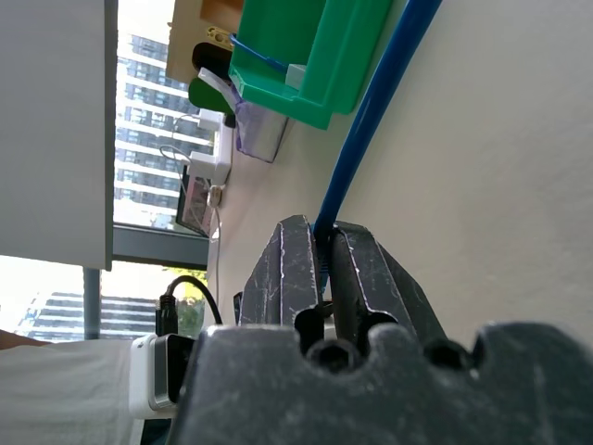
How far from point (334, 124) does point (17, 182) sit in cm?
88.8

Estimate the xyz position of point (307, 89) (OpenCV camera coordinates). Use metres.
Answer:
(0.010, -0.086, 0.243)

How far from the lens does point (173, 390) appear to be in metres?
0.21

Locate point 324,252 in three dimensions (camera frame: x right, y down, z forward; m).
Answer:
(0.008, 0.008, 0.097)

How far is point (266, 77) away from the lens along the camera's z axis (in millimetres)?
348

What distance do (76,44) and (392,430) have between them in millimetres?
941

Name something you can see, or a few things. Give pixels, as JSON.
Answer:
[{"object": "cable", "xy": [371, 130]}]

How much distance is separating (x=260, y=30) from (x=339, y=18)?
14.7 cm

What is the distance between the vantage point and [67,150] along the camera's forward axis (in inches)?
34.00

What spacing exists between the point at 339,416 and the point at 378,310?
1.03 inches

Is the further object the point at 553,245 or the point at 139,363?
the point at 139,363

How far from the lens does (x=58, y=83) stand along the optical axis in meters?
0.79

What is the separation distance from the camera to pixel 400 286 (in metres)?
0.07

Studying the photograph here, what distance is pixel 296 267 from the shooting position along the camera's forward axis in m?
0.07

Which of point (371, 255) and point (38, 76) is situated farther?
point (38, 76)

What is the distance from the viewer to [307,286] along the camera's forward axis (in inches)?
2.63

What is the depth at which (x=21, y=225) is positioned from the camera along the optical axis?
0.89 m

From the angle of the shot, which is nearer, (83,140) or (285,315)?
(285,315)
